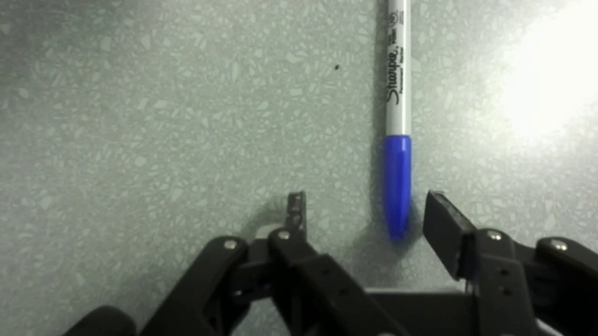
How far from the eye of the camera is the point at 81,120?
0.184 m

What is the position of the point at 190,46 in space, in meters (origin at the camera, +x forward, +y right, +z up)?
(0.183, -0.058, 0.066)

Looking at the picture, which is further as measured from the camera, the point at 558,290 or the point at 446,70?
the point at 446,70

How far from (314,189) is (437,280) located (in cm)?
7.8

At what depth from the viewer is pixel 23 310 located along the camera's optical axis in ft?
0.595

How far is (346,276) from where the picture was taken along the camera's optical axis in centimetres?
9.3

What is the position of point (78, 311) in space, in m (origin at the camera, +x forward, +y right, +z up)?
(0.181, -0.117, -0.075)

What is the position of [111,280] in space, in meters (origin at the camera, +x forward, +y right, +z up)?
(0.181, -0.099, -0.059)

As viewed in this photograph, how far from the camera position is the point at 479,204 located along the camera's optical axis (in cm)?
17.5

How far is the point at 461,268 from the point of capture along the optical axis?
0.430ft

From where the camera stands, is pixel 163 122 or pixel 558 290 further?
pixel 163 122

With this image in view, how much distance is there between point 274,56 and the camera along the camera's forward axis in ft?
0.595

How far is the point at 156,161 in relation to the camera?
18.2 centimetres

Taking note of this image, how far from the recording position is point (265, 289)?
118 mm

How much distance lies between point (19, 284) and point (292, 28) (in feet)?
0.651

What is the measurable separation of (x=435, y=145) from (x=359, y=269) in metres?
0.075

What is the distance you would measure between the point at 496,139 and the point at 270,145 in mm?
116

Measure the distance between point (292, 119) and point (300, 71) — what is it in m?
0.026

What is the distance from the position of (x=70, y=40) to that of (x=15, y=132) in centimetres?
5.8

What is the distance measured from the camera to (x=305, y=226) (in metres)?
0.147
